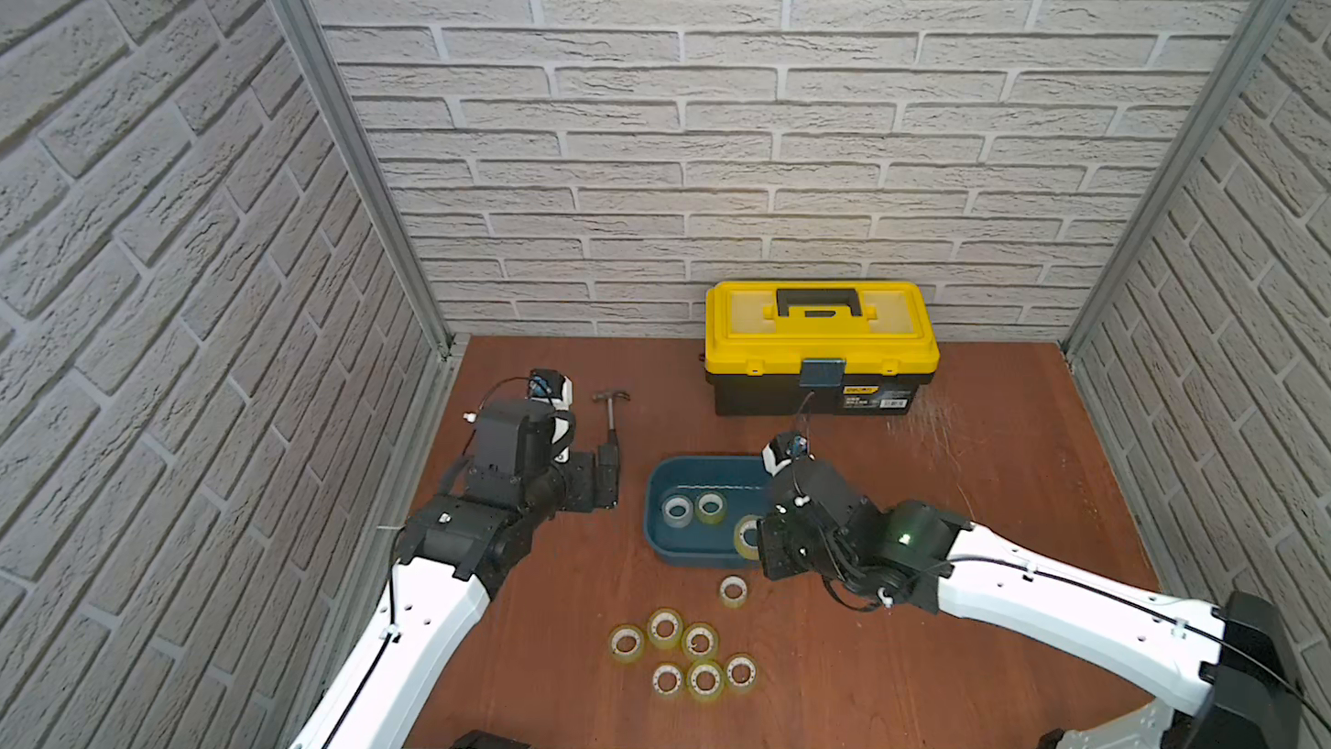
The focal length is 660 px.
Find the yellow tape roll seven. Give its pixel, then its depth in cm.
(666, 678), 84.6 cm
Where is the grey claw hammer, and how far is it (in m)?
(611, 398), 1.138 m
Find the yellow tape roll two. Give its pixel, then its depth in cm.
(625, 643), 87.9 cm
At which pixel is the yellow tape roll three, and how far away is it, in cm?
(666, 626), 89.0 cm
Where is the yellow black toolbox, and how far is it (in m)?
(771, 346), 1.007 m
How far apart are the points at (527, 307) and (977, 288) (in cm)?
81.4
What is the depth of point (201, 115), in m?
0.685
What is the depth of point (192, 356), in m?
0.677
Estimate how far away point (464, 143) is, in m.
0.972
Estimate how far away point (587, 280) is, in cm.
116.5
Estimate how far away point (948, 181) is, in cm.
102.1
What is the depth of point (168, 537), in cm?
65.6
